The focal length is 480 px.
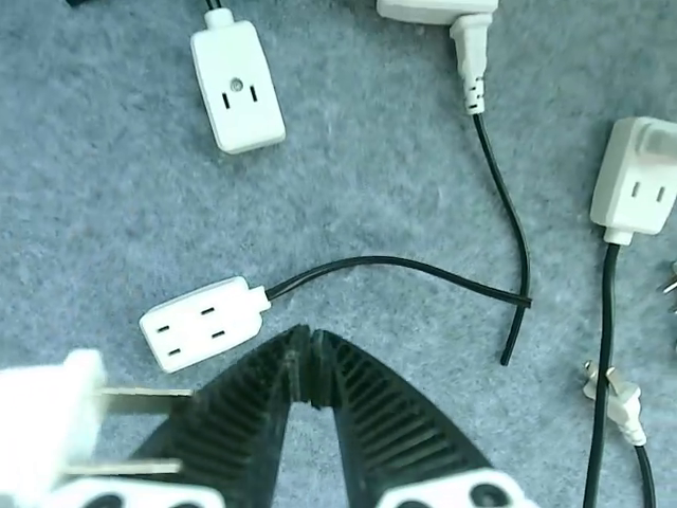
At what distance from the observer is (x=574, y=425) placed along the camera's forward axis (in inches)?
9.59

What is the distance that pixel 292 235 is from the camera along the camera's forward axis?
9.11 inches

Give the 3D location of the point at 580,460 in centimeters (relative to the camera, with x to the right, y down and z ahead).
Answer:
(12.0, 10.6, 24.6)

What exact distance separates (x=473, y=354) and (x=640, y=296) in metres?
0.086

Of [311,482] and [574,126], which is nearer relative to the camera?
[574,126]

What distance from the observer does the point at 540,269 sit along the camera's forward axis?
0.765ft

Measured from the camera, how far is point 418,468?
0.269ft

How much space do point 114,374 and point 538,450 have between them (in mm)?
219

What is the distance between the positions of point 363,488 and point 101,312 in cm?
20.1

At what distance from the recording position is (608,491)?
24.8 cm

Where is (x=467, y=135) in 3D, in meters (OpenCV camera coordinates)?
(0.057, -0.056, 0.225)

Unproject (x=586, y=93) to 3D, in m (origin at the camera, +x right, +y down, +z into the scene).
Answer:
(0.112, -0.075, 0.223)

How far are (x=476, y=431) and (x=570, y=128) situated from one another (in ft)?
0.510

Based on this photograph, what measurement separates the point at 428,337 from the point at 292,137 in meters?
0.118

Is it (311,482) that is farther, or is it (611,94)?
(311,482)

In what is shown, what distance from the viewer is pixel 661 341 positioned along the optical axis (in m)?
0.237

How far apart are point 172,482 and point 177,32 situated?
204mm

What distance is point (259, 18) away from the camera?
219 mm

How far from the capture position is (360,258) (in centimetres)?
22.9

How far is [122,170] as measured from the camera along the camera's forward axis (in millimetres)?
227
